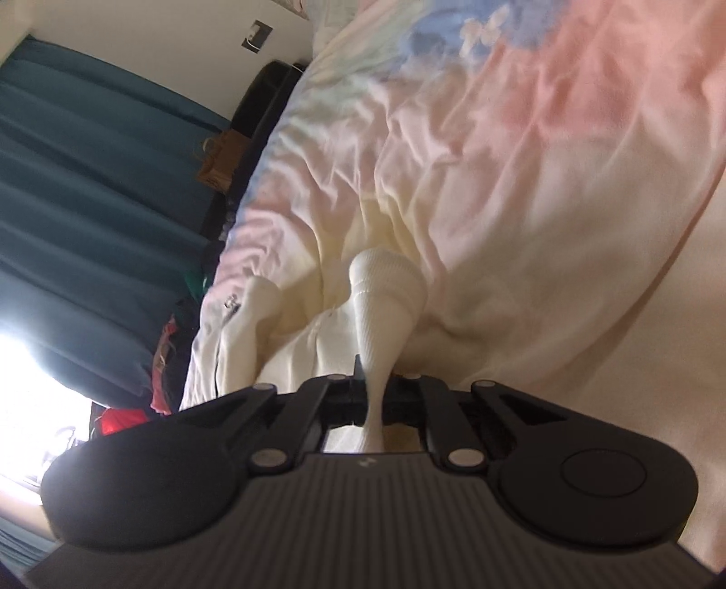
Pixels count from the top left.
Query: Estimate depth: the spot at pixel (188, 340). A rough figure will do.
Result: 100 cm
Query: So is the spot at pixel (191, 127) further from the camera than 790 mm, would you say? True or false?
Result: true
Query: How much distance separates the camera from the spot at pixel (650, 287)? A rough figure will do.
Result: 9 cm
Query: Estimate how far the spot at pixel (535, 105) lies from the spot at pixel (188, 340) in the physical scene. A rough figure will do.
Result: 114 cm
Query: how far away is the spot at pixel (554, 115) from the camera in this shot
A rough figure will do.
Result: 15 cm
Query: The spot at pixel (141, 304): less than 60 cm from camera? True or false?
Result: false
